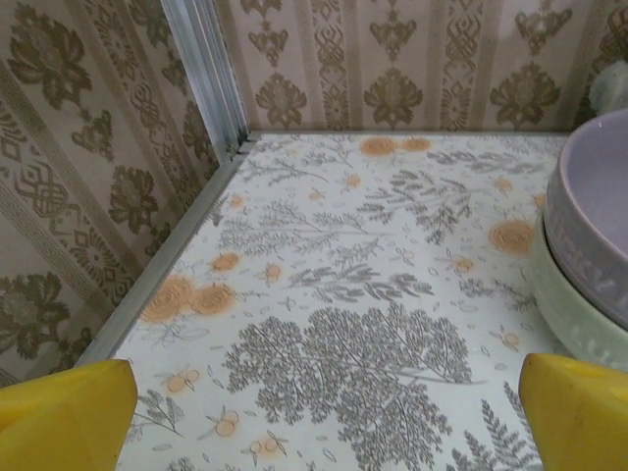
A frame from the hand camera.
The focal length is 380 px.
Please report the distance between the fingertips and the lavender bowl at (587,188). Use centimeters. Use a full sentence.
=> From the fingertips, the distance to the lavender bowl at (587,188) comes to 20.4 centimetres.
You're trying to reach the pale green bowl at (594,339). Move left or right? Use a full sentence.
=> With the gripper as reference, the pale green bowl at (594,339) sits to the right.
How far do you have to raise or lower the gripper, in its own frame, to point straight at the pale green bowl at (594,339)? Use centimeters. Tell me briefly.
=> Move the gripper 4.7 centimetres down.
